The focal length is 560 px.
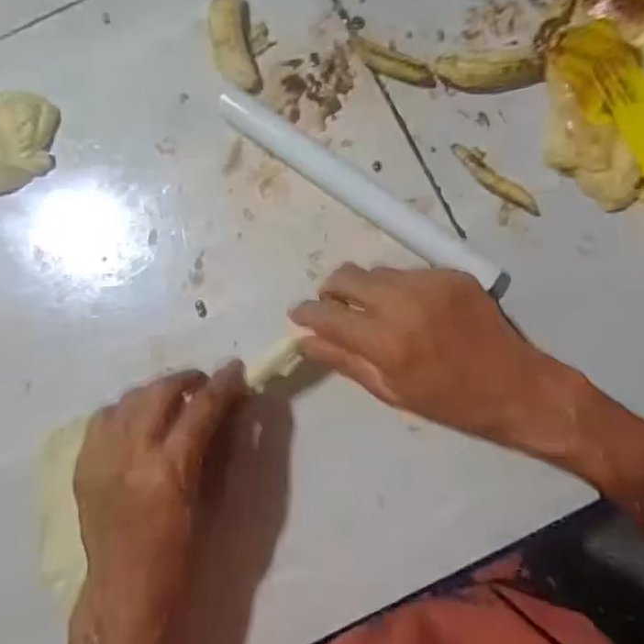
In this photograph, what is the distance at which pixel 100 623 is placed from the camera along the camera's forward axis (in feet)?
0.99

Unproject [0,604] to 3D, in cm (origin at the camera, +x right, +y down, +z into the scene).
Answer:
(-28.6, 24.7, 50.7)

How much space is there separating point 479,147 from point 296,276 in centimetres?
16.2

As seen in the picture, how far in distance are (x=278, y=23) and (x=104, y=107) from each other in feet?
0.48

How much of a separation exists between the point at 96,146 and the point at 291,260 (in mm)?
171

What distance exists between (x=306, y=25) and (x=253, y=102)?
0.247ft

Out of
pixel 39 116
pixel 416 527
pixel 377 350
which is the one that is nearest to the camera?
pixel 377 350

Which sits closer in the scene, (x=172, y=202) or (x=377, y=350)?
(x=377, y=350)

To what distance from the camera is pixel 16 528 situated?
1.722 ft

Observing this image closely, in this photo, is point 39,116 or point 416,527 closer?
point 39,116

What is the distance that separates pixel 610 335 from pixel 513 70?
0.20 m

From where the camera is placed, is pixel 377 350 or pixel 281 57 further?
pixel 281 57

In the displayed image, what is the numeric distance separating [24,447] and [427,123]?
0.46m

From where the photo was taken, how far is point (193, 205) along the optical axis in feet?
1.31

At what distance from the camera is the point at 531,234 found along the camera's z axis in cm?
40.7

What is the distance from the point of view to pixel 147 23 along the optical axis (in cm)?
40.2

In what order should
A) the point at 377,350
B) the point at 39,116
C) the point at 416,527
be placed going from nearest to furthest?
the point at 377,350 < the point at 39,116 < the point at 416,527

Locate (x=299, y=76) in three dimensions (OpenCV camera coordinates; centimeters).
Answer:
(-1.7, -18.5, 40.3)

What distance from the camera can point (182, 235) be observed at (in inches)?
15.72

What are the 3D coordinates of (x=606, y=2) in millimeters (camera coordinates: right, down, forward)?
(204, -230, 393)

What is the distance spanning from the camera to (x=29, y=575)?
0.53 metres

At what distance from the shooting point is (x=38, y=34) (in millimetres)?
400

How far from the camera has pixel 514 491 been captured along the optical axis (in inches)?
17.48
